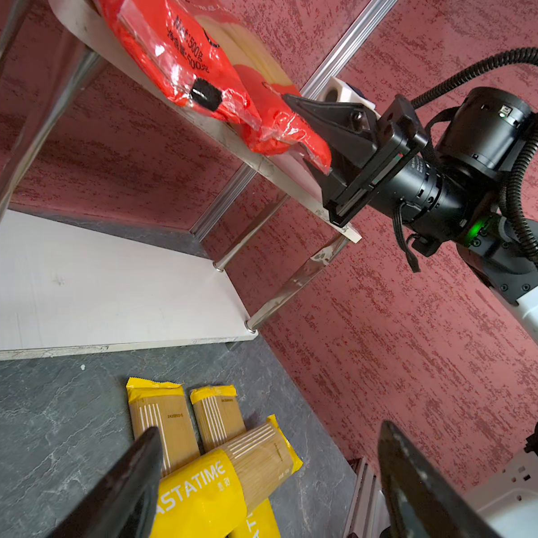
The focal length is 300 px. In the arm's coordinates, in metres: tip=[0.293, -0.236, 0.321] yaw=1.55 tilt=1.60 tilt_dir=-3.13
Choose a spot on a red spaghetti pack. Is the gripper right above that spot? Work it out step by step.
Red spaghetti pack: pixel (209, 64)
Spot straight below the gripper: below the picture
Gap right in the picture ≈ -0.101 m
Gap up in the picture ≈ 0.135 m
Picture right, in the arm's axes = (cos(yaw), sin(yaw)) = (cos(1.55), sin(1.55)) = (0.021, 1.000)
Picture up, in the arm's axes = (-sin(yaw), cos(yaw)) = (-1.000, 0.021)
Move = gap right · picture right + gap up · picture up = -0.101 · (0.021, 1.000) + 0.135 · (-1.000, 0.021) = (-0.137, -0.098) m
Target = tip + move = (0.293, -0.236) + (-0.137, -0.098) = (0.156, -0.334) m
Distance to move = √((-0.137)² + (-0.098)²) = 0.168 m
Lined up (within 0.02 m)? 0.168 ≥ 0.02, so no
